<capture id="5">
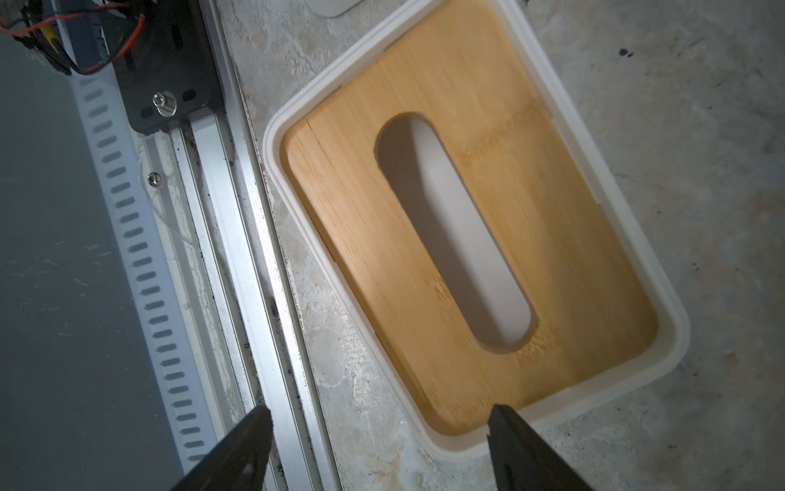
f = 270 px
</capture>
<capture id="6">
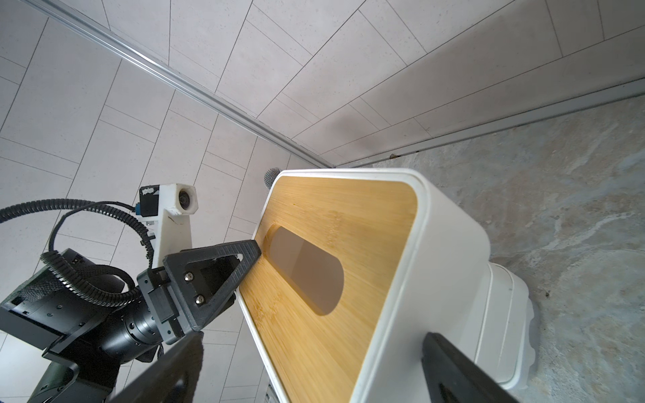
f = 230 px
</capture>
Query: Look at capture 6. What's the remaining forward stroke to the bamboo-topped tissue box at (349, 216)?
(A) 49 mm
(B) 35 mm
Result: A
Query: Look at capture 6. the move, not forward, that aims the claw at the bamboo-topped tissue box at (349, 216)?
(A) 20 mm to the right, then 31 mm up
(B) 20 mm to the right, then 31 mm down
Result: A
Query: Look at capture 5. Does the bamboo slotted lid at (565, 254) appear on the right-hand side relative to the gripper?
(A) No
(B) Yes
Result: B
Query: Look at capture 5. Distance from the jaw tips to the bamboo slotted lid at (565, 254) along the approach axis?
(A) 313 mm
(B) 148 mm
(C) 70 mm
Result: C
